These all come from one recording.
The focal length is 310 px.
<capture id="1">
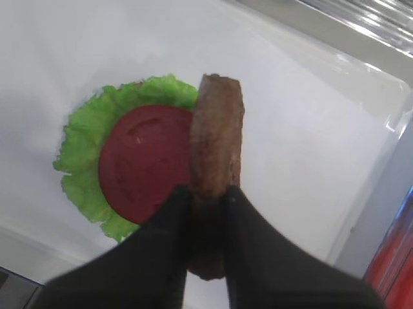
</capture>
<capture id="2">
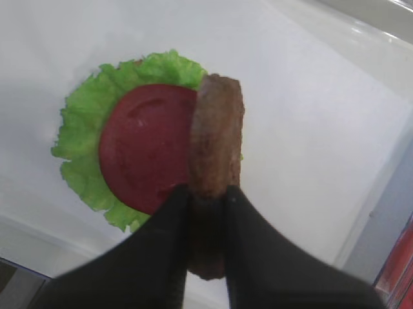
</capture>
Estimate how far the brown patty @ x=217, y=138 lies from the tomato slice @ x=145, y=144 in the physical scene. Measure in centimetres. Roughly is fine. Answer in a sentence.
distance from the tomato slice @ x=145, y=144 to the brown patty @ x=217, y=138 is roughly 10 cm
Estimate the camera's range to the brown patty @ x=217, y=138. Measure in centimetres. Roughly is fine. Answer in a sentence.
In this image, the depth of the brown patty @ x=217, y=138 is roughly 11 cm.
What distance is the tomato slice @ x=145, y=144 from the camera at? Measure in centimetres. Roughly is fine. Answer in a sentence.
Seen from the camera, the tomato slice @ x=145, y=144 lies at a depth of 19 cm.
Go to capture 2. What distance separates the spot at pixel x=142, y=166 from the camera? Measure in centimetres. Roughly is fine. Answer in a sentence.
The distance from the camera to the spot at pixel x=142, y=166 is 20 cm.
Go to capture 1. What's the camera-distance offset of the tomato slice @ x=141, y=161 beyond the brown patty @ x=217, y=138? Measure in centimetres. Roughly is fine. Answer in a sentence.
Measured from the camera, the tomato slice @ x=141, y=161 sits behind the brown patty @ x=217, y=138 by 10 cm.
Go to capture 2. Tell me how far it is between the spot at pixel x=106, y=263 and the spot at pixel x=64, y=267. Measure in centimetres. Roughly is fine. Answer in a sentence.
The spot at pixel x=106, y=263 and the spot at pixel x=64, y=267 are 20 cm apart.
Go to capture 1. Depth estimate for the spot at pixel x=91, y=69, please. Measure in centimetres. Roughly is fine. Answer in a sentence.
Looking through the camera, the spot at pixel x=91, y=69 is about 23 cm away.
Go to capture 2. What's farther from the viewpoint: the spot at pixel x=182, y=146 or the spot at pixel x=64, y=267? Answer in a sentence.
Comparing the spot at pixel x=182, y=146 with the spot at pixel x=64, y=267, the object at greater depth is the spot at pixel x=64, y=267.
